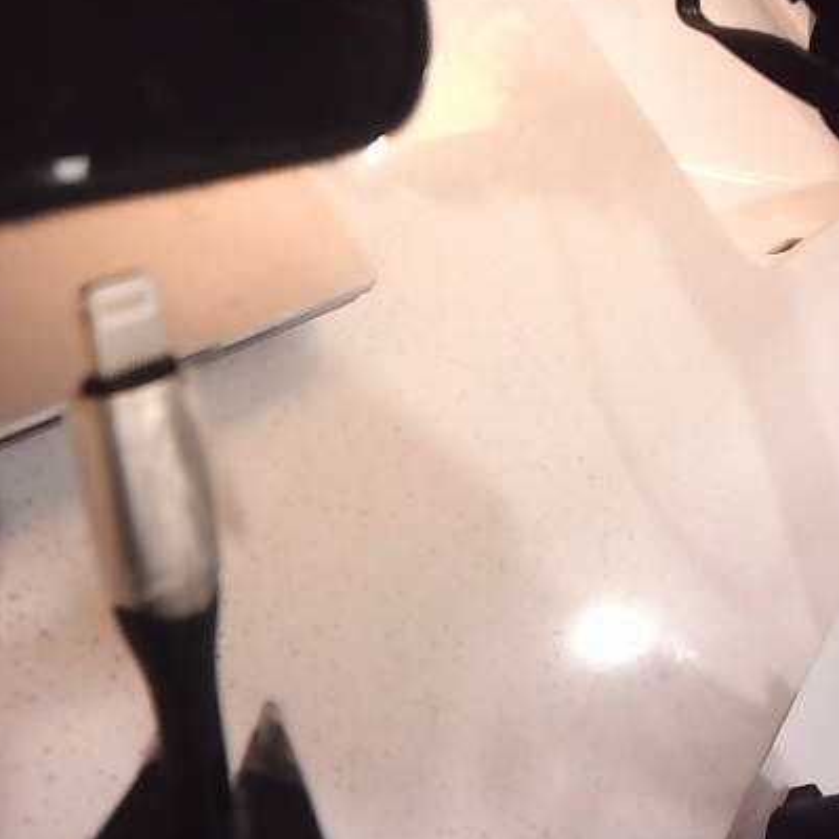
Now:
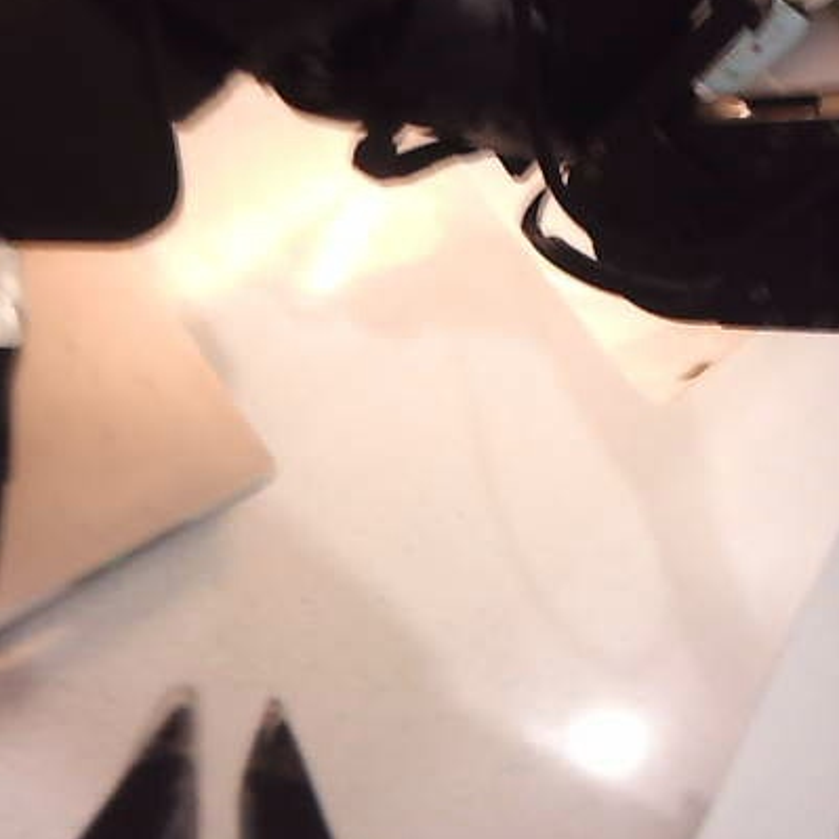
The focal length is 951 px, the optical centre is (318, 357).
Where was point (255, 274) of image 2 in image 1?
hidden
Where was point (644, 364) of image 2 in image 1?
[745, 227]
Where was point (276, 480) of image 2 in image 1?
[373, 296]
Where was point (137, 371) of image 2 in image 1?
hidden
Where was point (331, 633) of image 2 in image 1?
[422, 465]
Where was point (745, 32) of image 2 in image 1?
moved
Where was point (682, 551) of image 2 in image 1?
[779, 423]
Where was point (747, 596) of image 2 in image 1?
out of view
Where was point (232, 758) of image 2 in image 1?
on the gripper
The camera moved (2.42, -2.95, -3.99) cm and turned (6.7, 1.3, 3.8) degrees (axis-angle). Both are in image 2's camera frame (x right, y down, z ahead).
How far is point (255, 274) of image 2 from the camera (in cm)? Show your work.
Same point in image 1: hidden, so can't triangulate
Depth ≈ 41.6 cm
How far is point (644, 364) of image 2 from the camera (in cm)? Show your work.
Same point in image 1: (745, 227)
Lens distortion: small
With the camera's turn undone = (745, 227) rotated by (-6.7, -1.3, -3.8) degrees = (709, 313)
Parallax in x = 709 − 644 = 65 px
Pixels from centre = 709 − 318 = 391 px
Depth = (focal length × move right − pixels from centre × move ahead) ÷ parallax = (951 × 2.42 − 391 × (-3.99)) ÷ 65 = (2301.42 − (-1560.09)) ÷ 65 = 3861.51 ÷ 65 = 59.4 cm
